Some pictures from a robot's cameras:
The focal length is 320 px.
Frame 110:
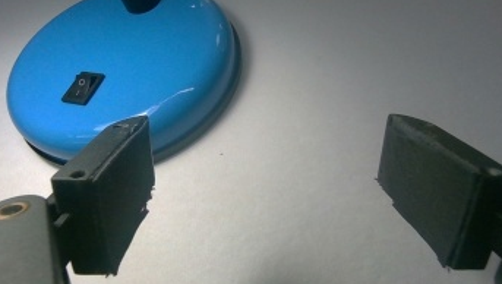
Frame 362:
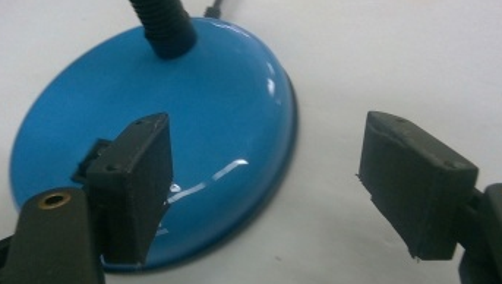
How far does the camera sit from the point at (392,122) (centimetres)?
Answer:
About 9.1 centimetres
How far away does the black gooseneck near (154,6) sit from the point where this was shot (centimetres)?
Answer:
About 14.0 centimetres
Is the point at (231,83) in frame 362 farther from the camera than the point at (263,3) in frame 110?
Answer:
No
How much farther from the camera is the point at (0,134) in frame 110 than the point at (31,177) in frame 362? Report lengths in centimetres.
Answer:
5.7 centimetres
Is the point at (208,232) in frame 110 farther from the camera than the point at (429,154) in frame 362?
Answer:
Yes
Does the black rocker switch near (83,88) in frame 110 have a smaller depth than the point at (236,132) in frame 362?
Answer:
No
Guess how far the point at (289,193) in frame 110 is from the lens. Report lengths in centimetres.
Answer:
About 14.9 centimetres
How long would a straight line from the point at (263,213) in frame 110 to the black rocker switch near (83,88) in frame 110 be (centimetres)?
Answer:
About 11.2 centimetres
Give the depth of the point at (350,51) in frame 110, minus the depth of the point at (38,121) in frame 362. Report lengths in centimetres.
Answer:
3.8 centimetres
